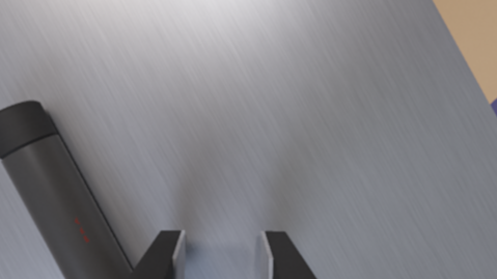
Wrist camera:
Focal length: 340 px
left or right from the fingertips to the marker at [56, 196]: left
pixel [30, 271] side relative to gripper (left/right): left
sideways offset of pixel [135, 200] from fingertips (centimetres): left 2.9
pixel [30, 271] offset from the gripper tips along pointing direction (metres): 0.008
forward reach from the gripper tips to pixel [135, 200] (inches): 0.3
